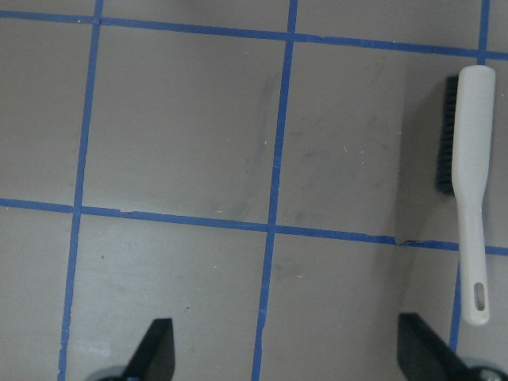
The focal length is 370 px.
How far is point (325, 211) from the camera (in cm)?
45.5
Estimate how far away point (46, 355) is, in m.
0.466
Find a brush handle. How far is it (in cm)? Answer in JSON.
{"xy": [477, 79], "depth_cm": 39.8}
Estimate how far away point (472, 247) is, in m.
0.386
